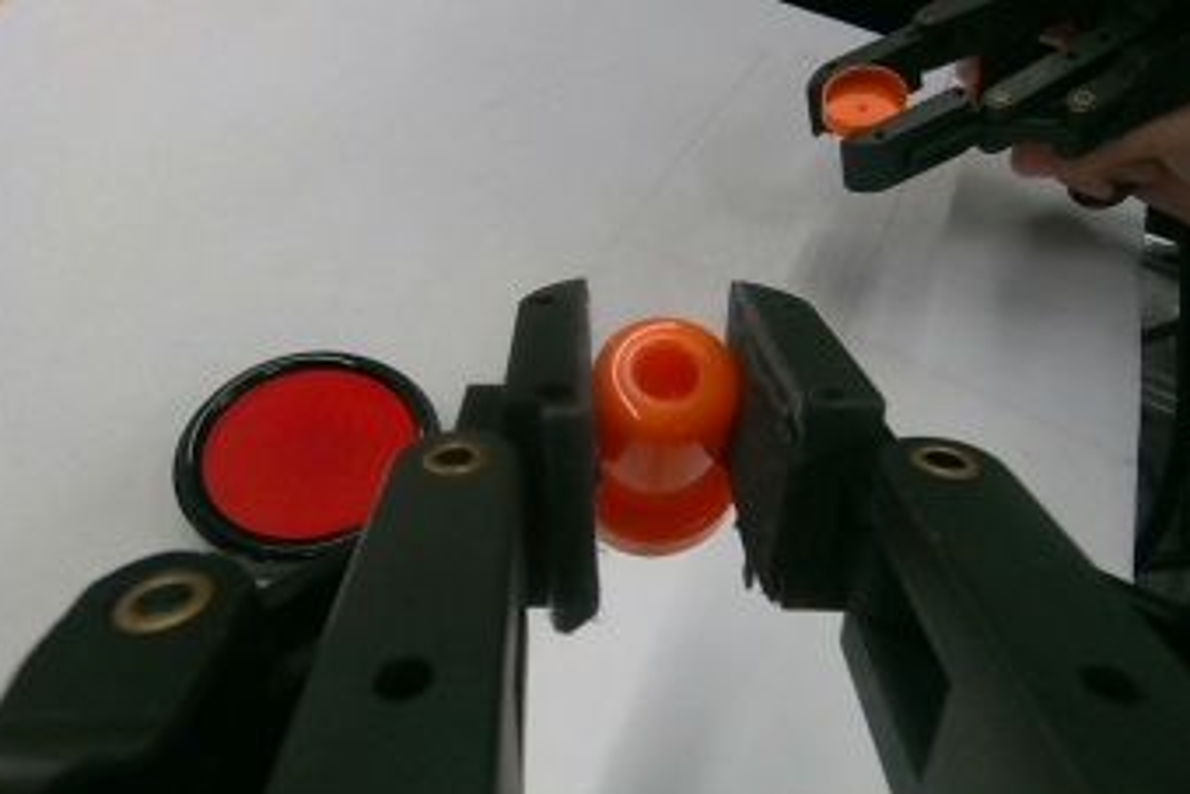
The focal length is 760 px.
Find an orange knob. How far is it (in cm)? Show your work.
Location: (663, 365)
Edges: (666, 320), (666, 550)
Size in pixels = 550 - 320 = 230 px
Real size ≈ 3.1 cm
Distance = focal length · real size / size in pixels = 760 · 3.1 / 230 = 10.2 cm
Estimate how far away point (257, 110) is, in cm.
31.0
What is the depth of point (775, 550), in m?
0.083
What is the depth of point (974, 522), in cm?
6.4
